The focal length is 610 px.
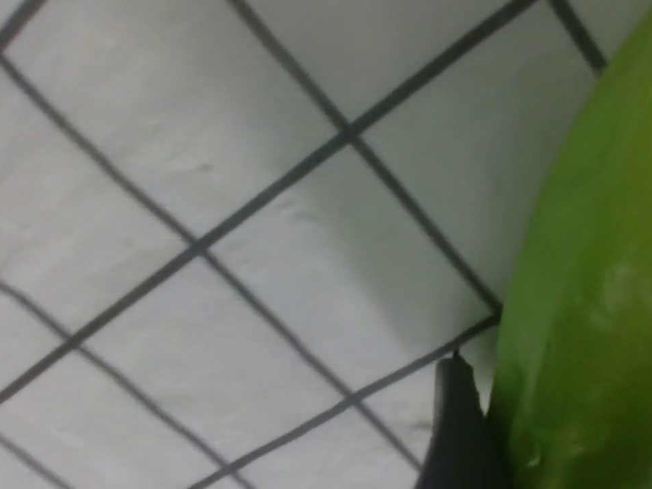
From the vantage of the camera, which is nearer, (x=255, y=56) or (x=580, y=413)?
(x=580, y=413)

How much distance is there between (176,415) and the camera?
150 mm

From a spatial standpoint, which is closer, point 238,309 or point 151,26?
point 151,26

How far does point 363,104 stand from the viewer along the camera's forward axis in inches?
4.43

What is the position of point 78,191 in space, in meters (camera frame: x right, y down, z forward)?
(-0.049, -0.010, 0.125)

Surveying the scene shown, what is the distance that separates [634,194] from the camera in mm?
75

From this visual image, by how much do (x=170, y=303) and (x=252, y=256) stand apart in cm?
2.2

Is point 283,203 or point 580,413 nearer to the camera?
point 580,413

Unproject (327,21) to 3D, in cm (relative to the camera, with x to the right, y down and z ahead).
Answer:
(0.0, -3.8, 10.7)

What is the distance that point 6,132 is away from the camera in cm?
12.1

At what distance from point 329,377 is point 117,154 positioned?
0.066 metres

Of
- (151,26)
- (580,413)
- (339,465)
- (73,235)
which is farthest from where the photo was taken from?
(339,465)

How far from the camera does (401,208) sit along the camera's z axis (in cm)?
12.1

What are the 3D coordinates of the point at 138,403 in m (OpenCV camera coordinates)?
(-0.045, 0.038, 0.149)

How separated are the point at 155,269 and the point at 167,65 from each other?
0.141ft

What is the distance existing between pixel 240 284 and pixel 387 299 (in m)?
0.032

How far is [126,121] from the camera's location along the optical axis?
118 millimetres

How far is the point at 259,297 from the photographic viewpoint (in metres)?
0.133

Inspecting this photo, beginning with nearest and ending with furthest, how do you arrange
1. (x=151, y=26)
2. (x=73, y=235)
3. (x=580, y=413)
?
(x=580, y=413) < (x=151, y=26) < (x=73, y=235)

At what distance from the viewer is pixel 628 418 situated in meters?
0.081

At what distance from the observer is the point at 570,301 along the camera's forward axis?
0.079 meters

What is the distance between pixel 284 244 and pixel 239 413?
0.155 feet

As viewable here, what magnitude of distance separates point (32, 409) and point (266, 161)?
8.9 centimetres
